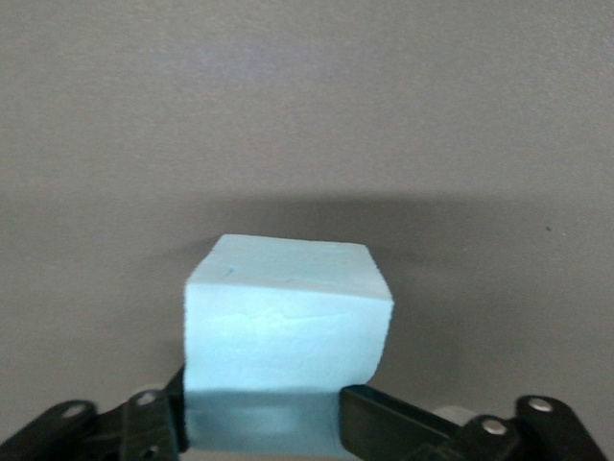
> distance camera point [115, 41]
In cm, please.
14 cm.
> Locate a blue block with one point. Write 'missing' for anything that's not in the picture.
[288, 327]
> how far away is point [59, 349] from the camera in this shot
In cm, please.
17 cm.
